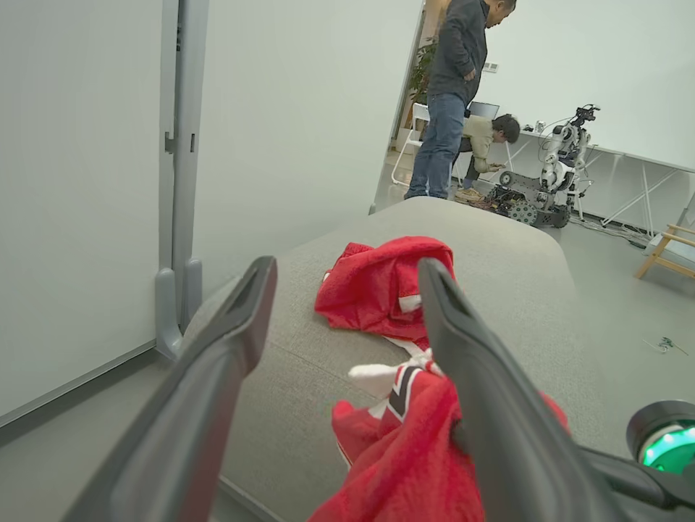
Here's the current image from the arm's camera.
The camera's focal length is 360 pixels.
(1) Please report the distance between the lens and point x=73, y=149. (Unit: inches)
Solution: About 18.6 inches.
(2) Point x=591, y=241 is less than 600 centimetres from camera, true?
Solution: yes
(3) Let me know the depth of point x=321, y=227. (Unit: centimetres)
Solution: Somewhere near 123.7 centimetres.
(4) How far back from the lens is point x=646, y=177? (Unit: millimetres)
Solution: About 3176 millimetres from the camera.
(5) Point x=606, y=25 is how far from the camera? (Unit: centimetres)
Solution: 295.7 centimetres, roughly.
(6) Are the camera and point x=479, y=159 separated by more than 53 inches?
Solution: yes
